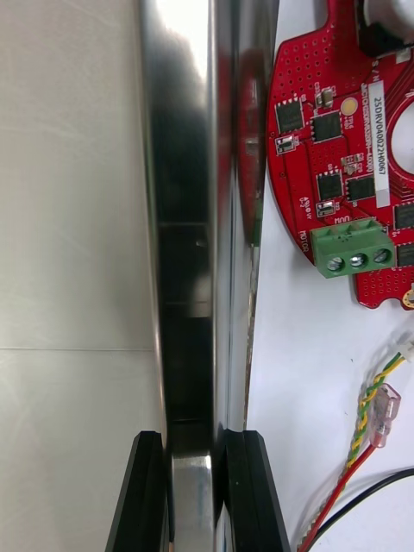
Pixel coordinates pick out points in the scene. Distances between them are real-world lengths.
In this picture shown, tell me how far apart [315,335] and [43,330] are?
0.380 feet

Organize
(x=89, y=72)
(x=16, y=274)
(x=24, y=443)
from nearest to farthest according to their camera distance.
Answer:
(x=89, y=72) < (x=16, y=274) < (x=24, y=443)

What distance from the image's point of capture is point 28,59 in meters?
0.116

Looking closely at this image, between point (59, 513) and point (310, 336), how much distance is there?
0.159m

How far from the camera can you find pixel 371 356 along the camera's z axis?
144mm

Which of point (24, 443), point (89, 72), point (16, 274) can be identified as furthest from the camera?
point (24, 443)

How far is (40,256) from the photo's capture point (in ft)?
0.446

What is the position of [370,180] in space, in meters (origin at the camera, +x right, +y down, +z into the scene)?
(0.060, -0.033, 0.119)

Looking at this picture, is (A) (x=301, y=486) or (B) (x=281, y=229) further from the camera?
(A) (x=301, y=486)

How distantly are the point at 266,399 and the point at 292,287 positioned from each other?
55mm

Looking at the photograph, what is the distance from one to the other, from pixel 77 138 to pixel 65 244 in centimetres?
4.0

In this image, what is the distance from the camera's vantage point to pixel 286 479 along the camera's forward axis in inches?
6.63

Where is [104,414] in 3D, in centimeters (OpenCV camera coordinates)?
(-4.4, 6.4, 15.6)

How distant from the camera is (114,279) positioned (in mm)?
139

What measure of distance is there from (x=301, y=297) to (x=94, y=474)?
0.133 metres

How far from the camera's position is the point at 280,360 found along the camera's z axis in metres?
0.148

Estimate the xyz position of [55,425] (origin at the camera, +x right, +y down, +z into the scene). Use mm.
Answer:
(-67, 70, 158)

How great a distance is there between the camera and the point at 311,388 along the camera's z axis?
15.0 cm

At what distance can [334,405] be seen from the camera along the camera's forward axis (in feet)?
0.501

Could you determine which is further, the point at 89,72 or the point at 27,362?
the point at 27,362

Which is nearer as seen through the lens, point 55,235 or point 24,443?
point 55,235

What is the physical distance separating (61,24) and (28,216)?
67 millimetres

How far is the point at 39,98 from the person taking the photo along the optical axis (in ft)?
0.390
